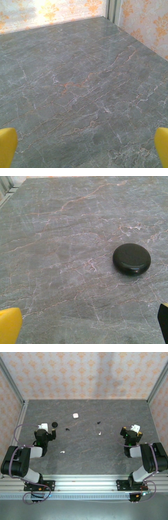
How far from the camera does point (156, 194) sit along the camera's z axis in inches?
11.57

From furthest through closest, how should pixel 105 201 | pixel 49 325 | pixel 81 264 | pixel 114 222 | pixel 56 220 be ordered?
pixel 105 201
pixel 56 220
pixel 114 222
pixel 81 264
pixel 49 325

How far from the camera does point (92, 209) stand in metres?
0.282

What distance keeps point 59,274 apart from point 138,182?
304 mm

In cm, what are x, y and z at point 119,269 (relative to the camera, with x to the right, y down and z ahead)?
(4.5, 1.2, 17.4)

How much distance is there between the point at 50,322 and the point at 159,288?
0.445ft

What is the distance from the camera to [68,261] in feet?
0.676

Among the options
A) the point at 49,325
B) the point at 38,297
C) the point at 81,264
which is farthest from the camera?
the point at 81,264

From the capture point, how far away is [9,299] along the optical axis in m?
0.178

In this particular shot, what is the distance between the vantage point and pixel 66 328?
150 mm

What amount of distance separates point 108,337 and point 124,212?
22.0cm

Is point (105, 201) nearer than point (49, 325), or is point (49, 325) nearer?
point (49, 325)

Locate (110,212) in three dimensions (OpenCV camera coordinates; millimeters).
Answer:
(51, -93, 269)

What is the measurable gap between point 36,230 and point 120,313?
203 mm

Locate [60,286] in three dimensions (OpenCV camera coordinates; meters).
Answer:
(-0.031, 0.034, 0.182)

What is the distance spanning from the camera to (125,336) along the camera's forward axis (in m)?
0.139

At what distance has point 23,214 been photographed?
0.971ft

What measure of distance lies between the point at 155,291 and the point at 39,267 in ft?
0.523

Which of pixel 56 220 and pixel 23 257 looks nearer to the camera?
pixel 23 257

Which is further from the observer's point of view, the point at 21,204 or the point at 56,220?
the point at 21,204

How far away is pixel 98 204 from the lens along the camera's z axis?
0.290 m

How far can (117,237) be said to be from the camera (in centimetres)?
22.6

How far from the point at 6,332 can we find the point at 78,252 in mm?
151
